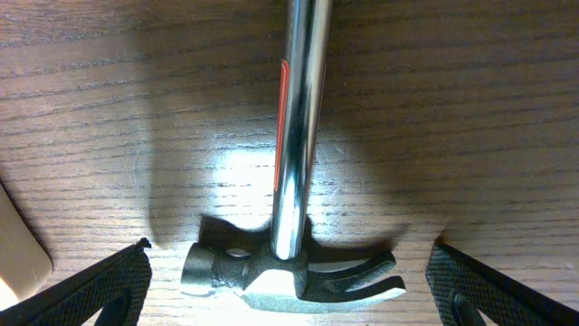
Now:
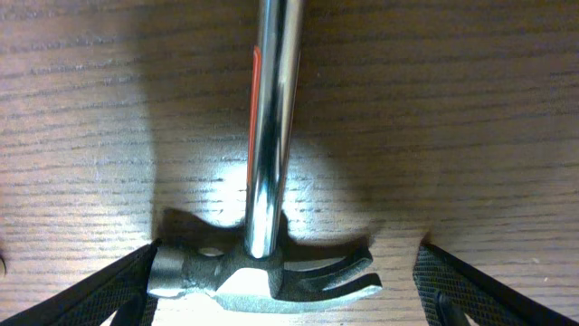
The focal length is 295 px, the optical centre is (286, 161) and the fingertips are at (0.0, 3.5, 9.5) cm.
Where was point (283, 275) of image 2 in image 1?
[308, 276]
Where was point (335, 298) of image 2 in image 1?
[358, 299]
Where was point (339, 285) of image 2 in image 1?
[363, 287]
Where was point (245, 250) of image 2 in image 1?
[271, 252]
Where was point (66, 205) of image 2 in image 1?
[107, 208]
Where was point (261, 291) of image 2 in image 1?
[286, 291]
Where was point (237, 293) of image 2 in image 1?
[264, 293]
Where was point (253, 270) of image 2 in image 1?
[279, 271]
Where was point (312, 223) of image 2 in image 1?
[338, 226]
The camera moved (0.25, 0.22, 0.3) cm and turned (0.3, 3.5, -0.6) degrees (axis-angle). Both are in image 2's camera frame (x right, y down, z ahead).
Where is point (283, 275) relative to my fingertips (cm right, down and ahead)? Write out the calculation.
In image 1: (308, 276)
Lens distortion: small
Without the rotation = (308, 276) rotated by (-0.3, -3.5, 0.6) degrees = (289, 278)
Disparity in x = 289 − 283 = 6 px, too small to triangulate
Depth by eye ≈ 9.2 cm
Right of the camera = (x − centre x) × depth / focal length = (283 − 286) × 9.2 / 295 = -0.1 cm
Down from the camera = (y − centre y) × depth / focal length = (275 − 161) × 9.2 / 295 = 3.6 cm
Offset = (right, down, depth) − fingertips = (-0.1, 3.6, 9.2) − (0.0, 3.5, 9.5) = (-0.1, 0.1, -0.3) cm
Between the fingers? yes
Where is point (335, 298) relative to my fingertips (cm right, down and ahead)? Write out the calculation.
In image 1: (358, 299)
Lens distortion: small
Without the rotation = (358, 299) rotated by (-0.3, -3.5, 0.6) degrees = (338, 300)
Disparity in x = 338 − 335 = 3 px, too small to triangulate
Depth by eye ≈ 9.0 cm
Right of the camera = (x − centre x) × depth / focal length = (335 − 286) × 9.0 / 295 = 1.5 cm
Down from the camera = (y − centre y) × depth / focal length = (298 − 161) × 9.0 / 295 = 4.2 cm
Offset = (right, down, depth) − fingertips = (1.5, 4.2, 9.0) − (0.0, 3.5, 9.5) = (1.5, 0.7, -0.5) cm
Between the fingers? yes
